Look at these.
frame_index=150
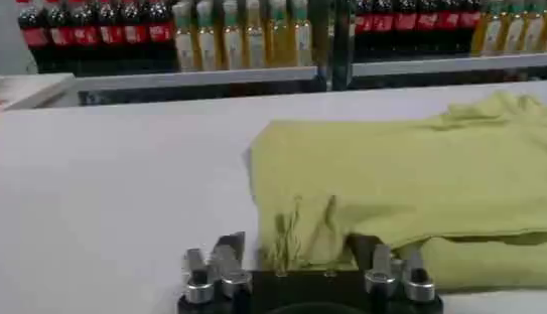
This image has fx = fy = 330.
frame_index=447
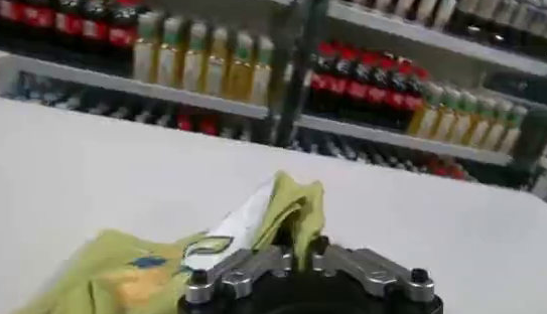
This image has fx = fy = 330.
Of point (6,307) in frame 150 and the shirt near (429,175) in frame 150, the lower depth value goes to point (6,307) in frame 150.
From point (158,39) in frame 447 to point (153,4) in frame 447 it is 31 cm.
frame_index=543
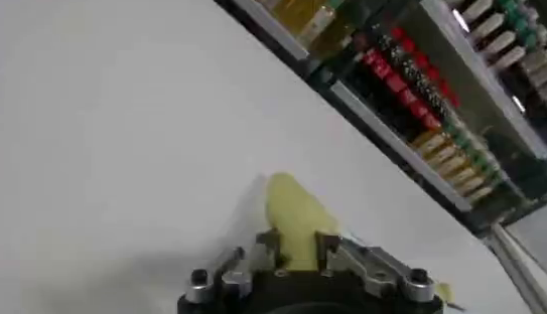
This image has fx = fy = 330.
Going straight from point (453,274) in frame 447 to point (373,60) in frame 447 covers 90 cm.
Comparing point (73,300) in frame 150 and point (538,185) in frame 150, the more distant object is point (538,185) in frame 150.
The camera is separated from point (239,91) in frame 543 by 34 cm.
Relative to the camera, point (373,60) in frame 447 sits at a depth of 113 cm.
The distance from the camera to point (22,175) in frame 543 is 14 cm.
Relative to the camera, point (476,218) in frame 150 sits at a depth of 27 cm.
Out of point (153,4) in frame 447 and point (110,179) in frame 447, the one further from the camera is point (153,4) in frame 447.
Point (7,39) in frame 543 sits 17 cm from the camera.
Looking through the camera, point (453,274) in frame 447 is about 38 cm away.
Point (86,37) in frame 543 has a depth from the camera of 22 cm.
